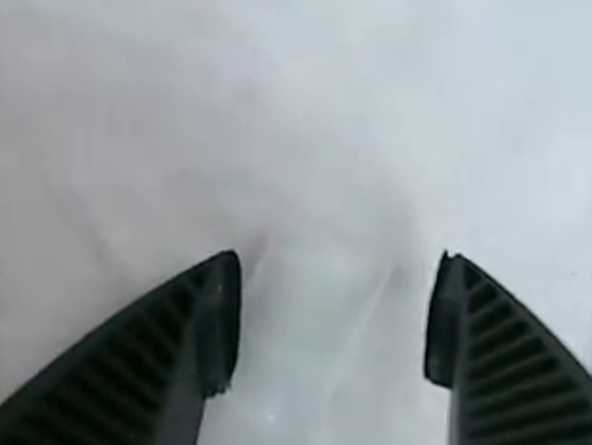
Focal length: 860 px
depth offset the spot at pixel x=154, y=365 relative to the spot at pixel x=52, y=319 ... -4.1 centimeters
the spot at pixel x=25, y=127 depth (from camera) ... 14.9 centimeters
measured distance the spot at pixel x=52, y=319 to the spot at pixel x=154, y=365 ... 4.8 centimeters
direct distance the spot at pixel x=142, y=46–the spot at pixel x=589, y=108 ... 7.6 centimeters
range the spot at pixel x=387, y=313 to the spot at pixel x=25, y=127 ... 7.1 centimeters
